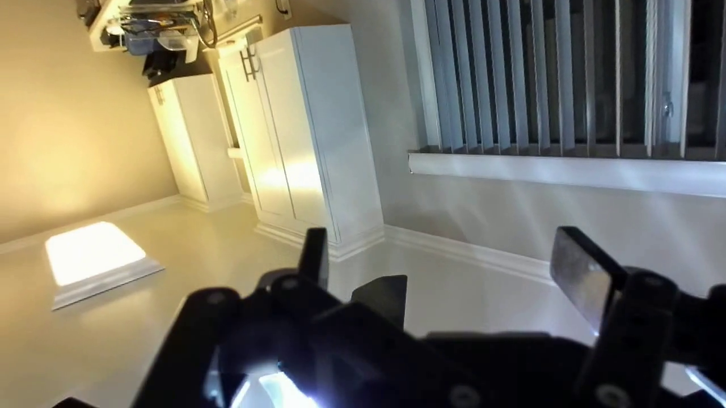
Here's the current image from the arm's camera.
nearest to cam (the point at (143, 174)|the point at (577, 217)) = The point at (577, 217).
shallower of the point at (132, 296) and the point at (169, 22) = The point at (132, 296).
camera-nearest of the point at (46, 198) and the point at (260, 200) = The point at (260, 200).
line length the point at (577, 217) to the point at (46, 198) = 3.9 metres.
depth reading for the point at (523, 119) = 1.5 metres.
